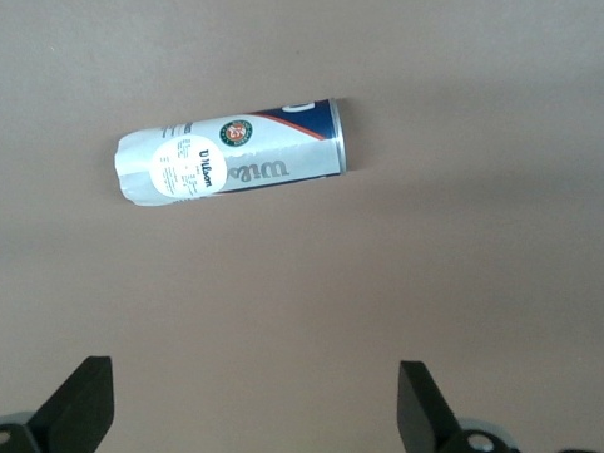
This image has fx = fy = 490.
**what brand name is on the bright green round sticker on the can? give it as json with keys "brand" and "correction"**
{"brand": "wilson", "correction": "the round sticker is white, not bright green"}

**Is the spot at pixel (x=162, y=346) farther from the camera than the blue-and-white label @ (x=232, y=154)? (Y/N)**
Y

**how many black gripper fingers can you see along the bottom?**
two

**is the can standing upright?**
no, it's on its side

